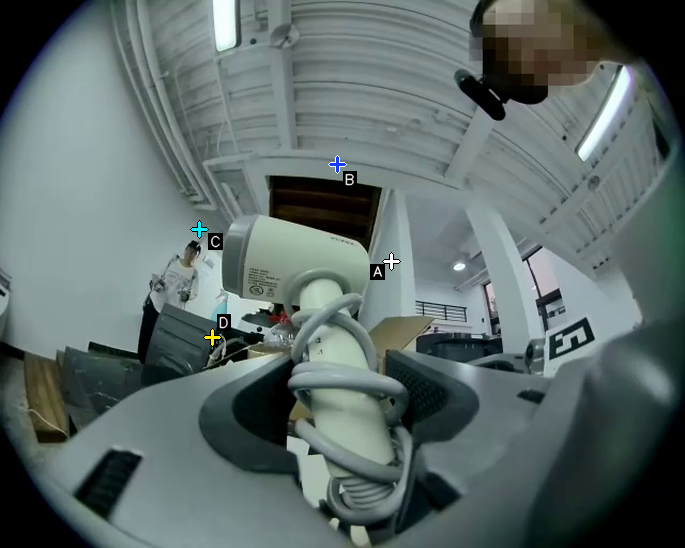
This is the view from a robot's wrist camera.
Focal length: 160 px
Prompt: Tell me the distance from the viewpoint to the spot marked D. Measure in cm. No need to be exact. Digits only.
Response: 67

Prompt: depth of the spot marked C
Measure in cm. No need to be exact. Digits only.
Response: 199

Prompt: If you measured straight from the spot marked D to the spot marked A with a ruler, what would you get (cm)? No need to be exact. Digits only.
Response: 131

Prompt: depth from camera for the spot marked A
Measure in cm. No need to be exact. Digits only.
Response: 129

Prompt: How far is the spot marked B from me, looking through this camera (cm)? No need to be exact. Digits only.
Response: 134

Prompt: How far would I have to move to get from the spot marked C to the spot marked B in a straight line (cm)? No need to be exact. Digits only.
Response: 228

